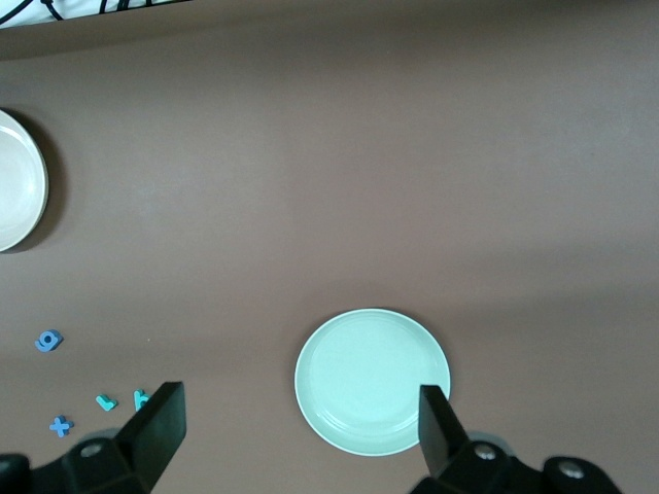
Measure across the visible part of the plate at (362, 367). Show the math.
Actual span ≈ 19.9 cm
Edges: (329, 443), (410, 318)
Span in the image = √((410 - 329)² + (443 - 318)²) = 149 px
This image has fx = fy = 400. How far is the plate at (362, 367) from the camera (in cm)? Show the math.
Depth = focal length · actual span / span in the image = 400 · 19.9 / 149 = 53.4 cm
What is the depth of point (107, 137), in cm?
52.3
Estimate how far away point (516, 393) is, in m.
0.518
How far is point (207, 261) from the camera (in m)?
0.531
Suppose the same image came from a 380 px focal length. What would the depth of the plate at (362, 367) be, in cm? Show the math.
Depth = focal length · actual span / span in the image = 380 · 19.9 / 149 = 50.8 cm
